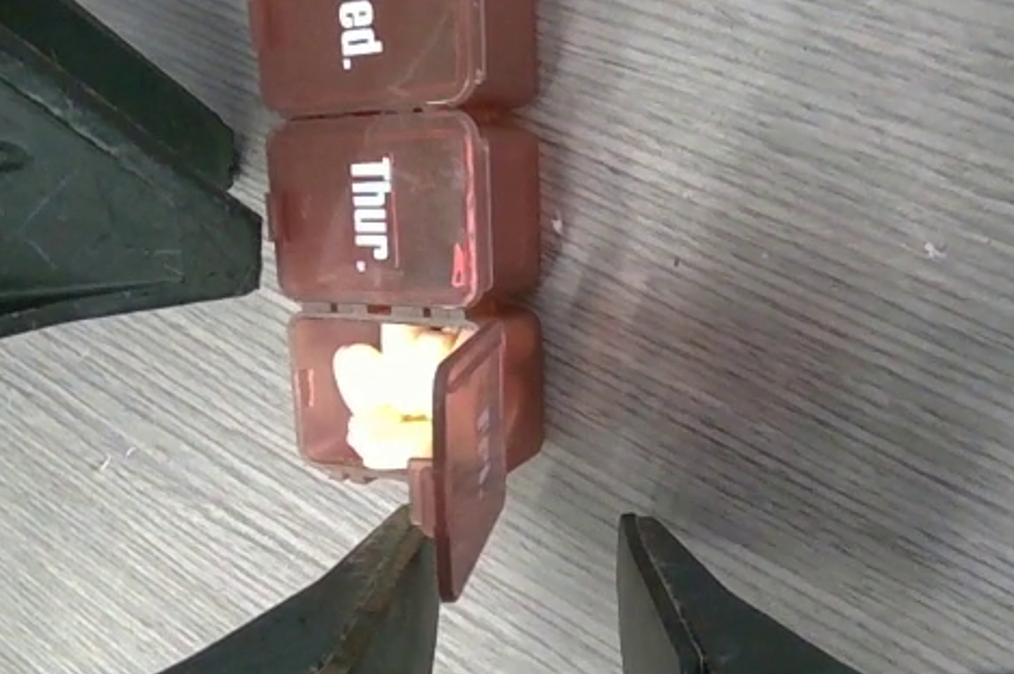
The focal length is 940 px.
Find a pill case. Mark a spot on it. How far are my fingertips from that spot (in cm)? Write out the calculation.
Where the fingertips would meet: at (520, 532), depth ≈ 14.9 cm
Pill case: at (390, 7), depth ≈ 13.0 cm
Ahead = object depth - fingertip depth = 13.0 - 14.9 = -1.9 cm
Right of the fingertips ≈ -1.8 cm
Down from the fingertips ≈ -7.6 cm
Distance = √(ahead² + right² + down²) = √((-1.9)² + (-1.8)² + (-7.6)²) = 8.0 cm
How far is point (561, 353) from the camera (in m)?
0.16
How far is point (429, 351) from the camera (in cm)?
14.4
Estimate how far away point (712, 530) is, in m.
0.15
